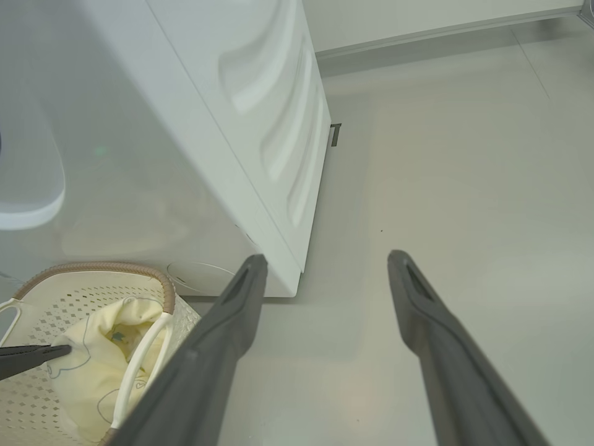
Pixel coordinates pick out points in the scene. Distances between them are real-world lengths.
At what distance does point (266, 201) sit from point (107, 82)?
0.624ft

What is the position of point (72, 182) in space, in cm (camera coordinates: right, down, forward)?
(-20.6, -3.7, 29.4)

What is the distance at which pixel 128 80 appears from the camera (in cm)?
20.1

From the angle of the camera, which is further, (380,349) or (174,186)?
(380,349)

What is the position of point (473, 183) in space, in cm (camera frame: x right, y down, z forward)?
(29.5, -6.6, 48.1)

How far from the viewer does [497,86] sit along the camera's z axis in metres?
0.592

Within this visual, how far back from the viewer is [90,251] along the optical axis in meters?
0.403

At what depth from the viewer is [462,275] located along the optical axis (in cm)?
40.4

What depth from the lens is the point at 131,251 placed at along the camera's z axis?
0.388 metres

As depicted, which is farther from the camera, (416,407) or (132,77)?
(416,407)

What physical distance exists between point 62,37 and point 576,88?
78.0cm

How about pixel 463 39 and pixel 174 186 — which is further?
pixel 463 39

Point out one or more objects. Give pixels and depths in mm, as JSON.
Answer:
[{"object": "white washing machine", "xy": [180, 124], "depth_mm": 238}]

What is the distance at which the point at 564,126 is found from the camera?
1.599 ft

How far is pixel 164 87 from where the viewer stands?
8.75 inches

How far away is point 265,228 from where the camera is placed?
0.357 meters

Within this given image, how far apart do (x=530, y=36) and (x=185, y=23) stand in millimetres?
823

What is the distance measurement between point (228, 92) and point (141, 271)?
0.794ft
